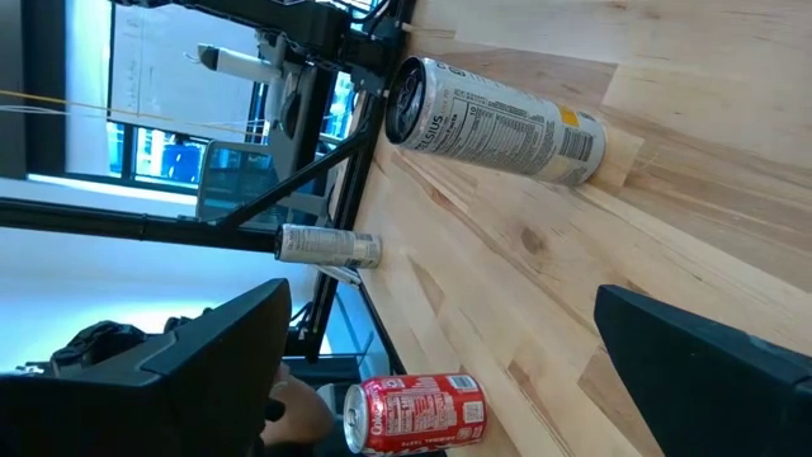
The red can at x=412, y=414 is at a depth of 13.7 in.
The true length of the grey can at x=461, y=118, not its pixel size, is 6.3 in.
The grey can at x=461, y=118 has a width of 2.0 in.
The grey can at x=461, y=118 has a depth from the camera of 9.8 in.
The direct distance between the grey can at x=461, y=118 and the red can at x=412, y=414 works out to 9.7 in.
